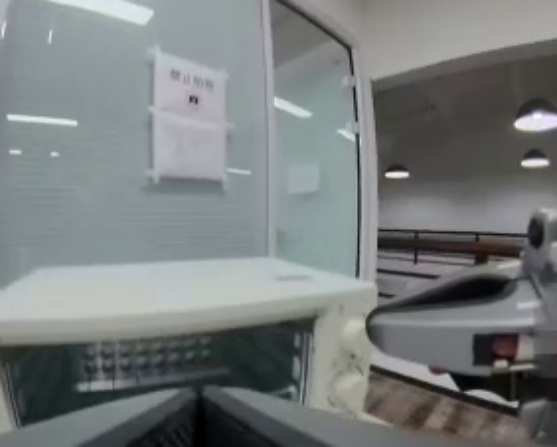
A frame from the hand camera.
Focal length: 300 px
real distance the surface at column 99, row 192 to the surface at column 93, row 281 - 609 millimeters
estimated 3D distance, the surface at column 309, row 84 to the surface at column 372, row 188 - 774 millimeters
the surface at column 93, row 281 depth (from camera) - 293 millimeters
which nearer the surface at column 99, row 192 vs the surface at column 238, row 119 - the surface at column 99, row 192
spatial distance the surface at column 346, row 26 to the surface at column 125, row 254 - 2066 millimeters
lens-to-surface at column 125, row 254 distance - 844 millimeters
